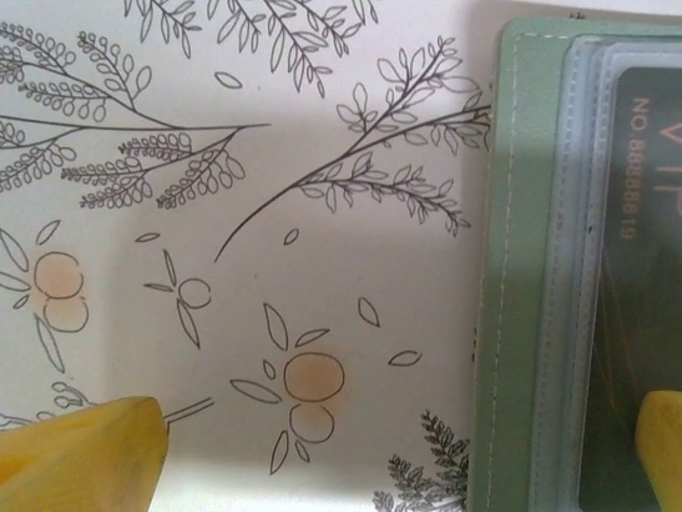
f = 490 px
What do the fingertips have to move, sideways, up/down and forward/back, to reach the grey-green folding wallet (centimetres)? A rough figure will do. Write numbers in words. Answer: Four centimetres right, then three centimetres up, then one centimetre forward.
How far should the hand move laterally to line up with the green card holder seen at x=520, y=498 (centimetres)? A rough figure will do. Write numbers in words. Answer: Two centimetres right.
